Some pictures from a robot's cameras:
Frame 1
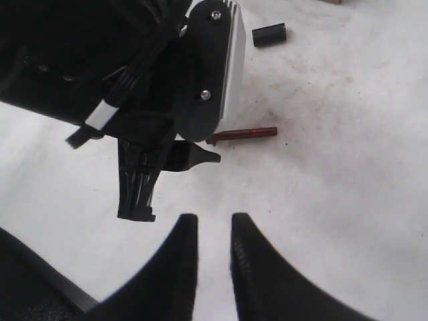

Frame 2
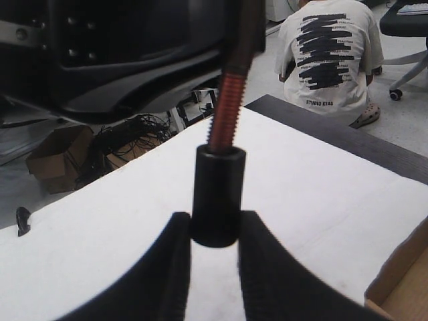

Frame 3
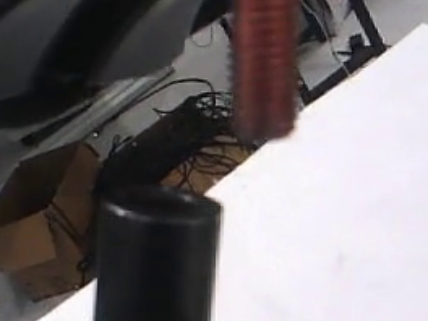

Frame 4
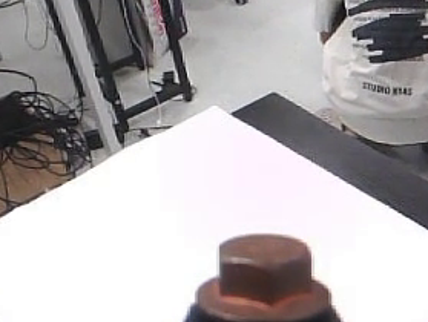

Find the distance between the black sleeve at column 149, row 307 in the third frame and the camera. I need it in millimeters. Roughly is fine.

102 mm.

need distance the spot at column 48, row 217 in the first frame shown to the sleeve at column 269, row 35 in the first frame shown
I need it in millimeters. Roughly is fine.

322 mm.

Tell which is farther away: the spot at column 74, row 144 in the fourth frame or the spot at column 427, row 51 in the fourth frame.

The spot at column 74, row 144 in the fourth frame.

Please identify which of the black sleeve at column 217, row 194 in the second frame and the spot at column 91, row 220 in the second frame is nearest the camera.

The black sleeve at column 217, row 194 in the second frame.

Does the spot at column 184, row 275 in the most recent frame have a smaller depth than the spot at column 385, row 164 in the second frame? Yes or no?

No.

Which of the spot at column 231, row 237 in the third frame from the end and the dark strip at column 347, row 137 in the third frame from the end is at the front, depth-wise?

The spot at column 231, row 237 in the third frame from the end.

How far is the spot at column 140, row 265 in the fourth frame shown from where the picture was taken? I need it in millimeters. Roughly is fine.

771 mm.

